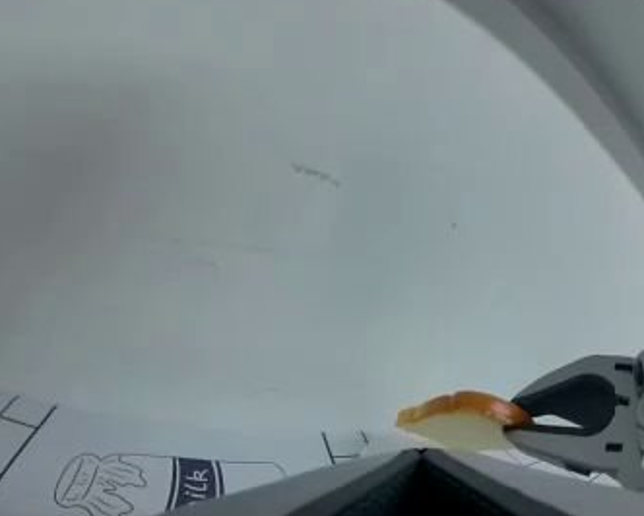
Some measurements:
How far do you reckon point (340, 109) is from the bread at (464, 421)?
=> 32.8 cm
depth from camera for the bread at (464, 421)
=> 20.3 cm
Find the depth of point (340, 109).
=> 30.4 cm
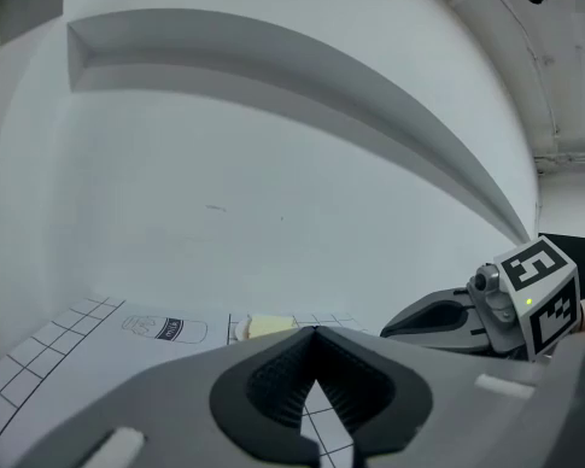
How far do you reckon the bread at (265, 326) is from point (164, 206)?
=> 38.7 cm
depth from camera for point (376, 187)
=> 58.7 cm
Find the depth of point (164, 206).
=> 42.0 cm
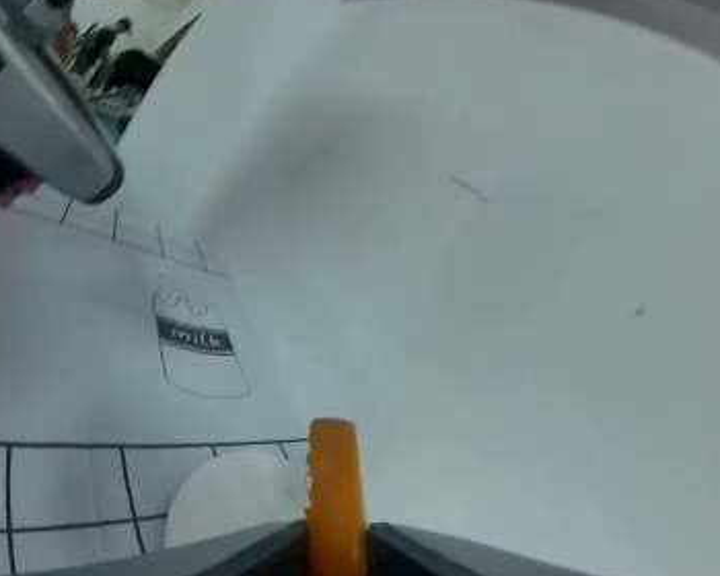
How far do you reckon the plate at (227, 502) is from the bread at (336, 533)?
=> 13.5 cm
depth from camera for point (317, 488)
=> 9.8 cm
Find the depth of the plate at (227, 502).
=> 17.0 cm
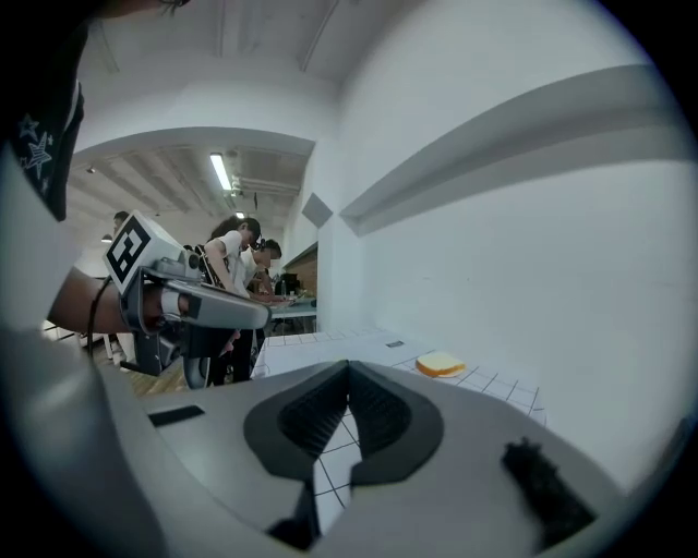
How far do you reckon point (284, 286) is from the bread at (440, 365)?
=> 203.9 cm
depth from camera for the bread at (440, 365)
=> 42.5 cm
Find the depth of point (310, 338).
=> 70.8 cm
